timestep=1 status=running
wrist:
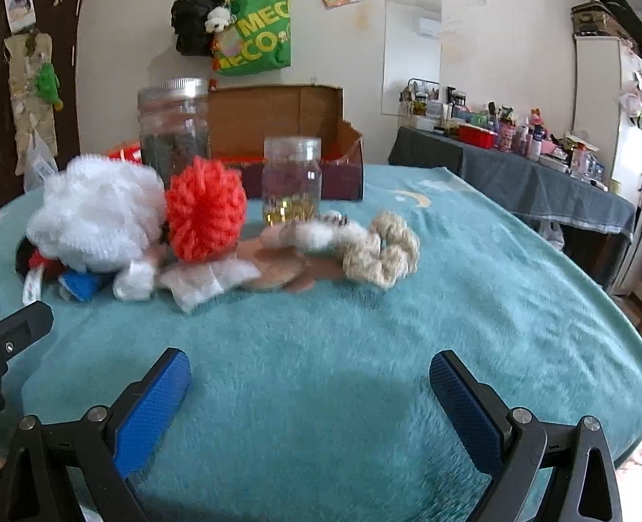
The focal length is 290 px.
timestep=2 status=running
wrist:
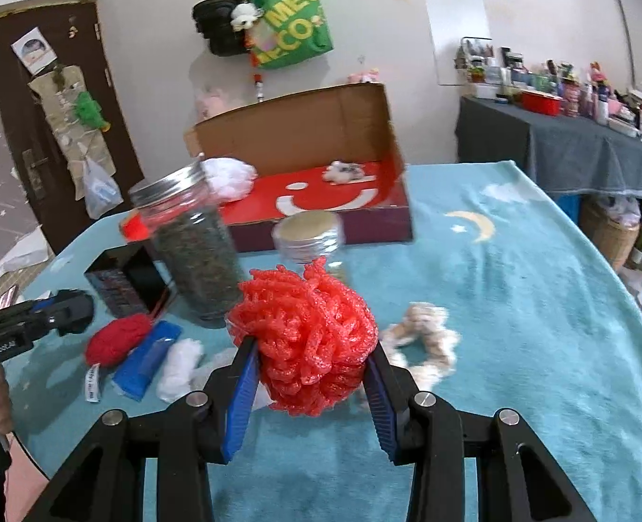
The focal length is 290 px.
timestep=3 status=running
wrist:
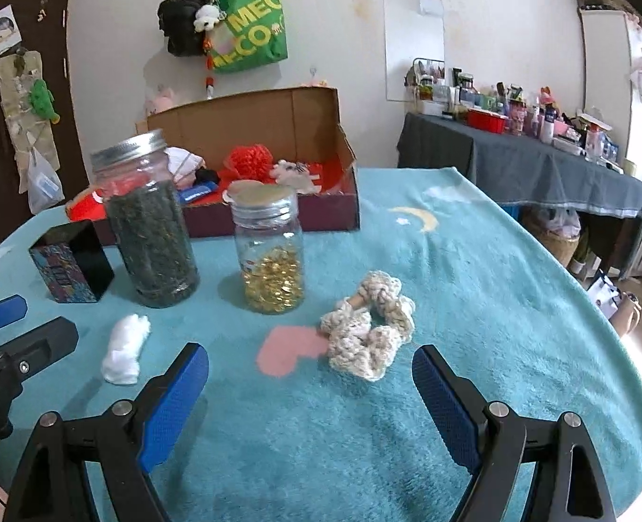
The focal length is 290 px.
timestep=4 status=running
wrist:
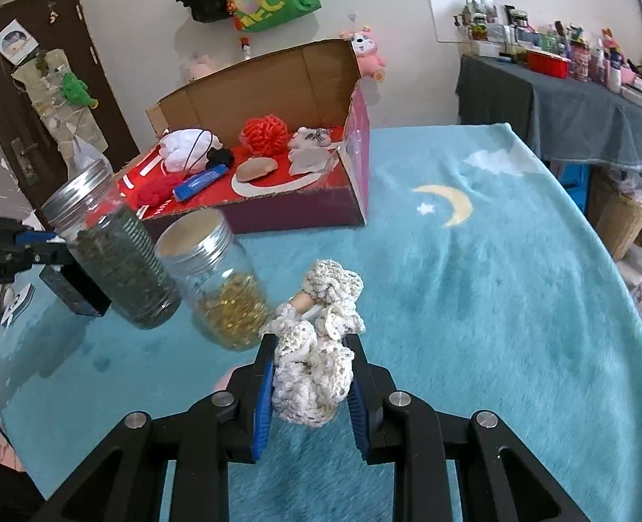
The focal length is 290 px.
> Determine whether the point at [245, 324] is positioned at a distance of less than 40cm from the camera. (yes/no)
Yes
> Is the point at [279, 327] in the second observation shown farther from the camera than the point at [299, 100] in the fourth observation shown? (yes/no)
No
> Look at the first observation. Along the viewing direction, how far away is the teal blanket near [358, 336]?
~13.7cm
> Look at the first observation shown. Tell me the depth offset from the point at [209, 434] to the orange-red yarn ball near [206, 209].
~5.7cm
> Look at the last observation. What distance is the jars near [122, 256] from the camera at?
~16.4cm
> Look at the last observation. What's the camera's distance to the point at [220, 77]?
~37.8cm
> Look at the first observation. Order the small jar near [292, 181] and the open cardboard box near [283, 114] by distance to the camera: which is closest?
The small jar
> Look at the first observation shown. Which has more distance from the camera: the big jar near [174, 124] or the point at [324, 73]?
The point at [324, 73]
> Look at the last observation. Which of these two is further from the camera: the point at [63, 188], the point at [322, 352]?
The point at [63, 188]
